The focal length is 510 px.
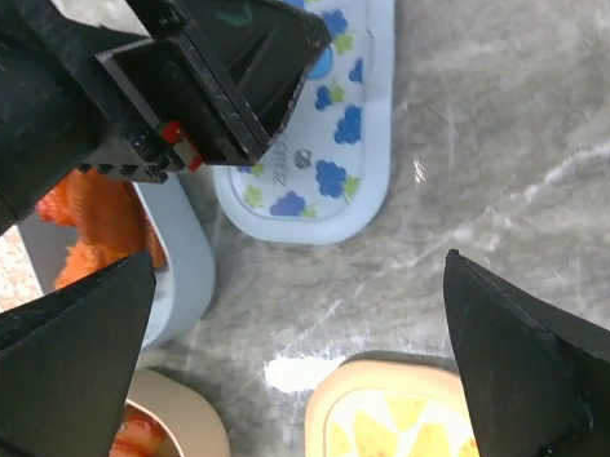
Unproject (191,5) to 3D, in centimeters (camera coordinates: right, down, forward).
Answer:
(-3.7, -7.3, 16.3)

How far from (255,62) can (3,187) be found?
0.092 meters

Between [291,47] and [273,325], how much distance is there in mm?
154

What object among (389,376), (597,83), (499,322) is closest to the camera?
(499,322)

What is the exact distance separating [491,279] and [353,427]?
166 millimetres

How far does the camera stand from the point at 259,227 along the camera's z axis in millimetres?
277

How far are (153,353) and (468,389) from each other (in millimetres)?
246

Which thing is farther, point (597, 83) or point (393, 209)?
point (393, 209)

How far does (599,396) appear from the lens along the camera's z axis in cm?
6.8

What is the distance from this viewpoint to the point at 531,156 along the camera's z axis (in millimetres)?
222

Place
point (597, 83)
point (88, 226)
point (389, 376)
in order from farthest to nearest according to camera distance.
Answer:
point (88, 226) > point (389, 376) > point (597, 83)

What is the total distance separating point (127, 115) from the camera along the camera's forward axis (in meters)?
0.170

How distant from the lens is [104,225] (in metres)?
0.288

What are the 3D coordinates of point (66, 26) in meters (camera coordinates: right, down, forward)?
(-0.073, -0.062, 0.153)

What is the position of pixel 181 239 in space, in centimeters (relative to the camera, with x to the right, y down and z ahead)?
(-6.8, 0.6, 28.2)

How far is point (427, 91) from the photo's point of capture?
0.791 feet

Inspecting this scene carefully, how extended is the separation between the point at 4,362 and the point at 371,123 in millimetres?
196

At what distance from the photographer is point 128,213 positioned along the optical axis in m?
0.293

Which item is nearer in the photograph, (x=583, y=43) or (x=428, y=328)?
(x=583, y=43)

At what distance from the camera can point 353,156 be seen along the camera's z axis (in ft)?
0.817

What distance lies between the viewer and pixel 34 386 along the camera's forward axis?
90 millimetres

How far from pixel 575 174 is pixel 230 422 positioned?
0.228 metres

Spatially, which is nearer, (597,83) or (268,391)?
(597,83)
